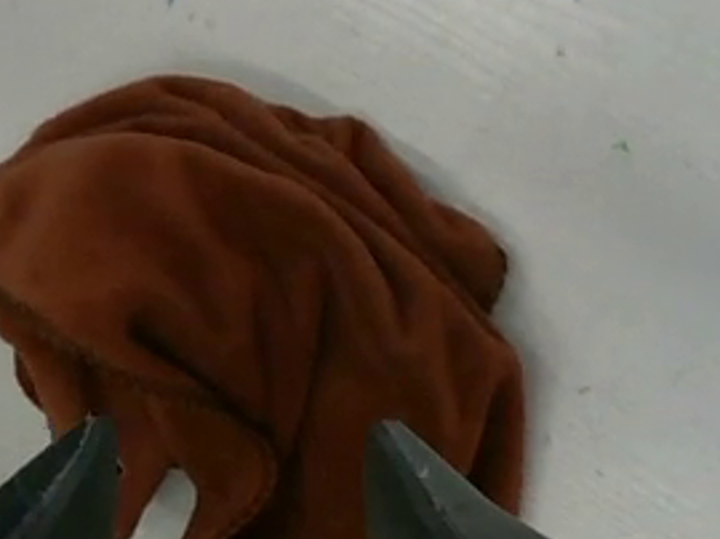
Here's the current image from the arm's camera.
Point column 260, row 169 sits 292 mm from the camera.
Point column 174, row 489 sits 367 mm from the camera.
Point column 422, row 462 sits 128 mm from the camera.
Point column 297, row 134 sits 320 mm from the camera.
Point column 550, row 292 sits 316 mm from the camera.
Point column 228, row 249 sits 290 mm from the camera.
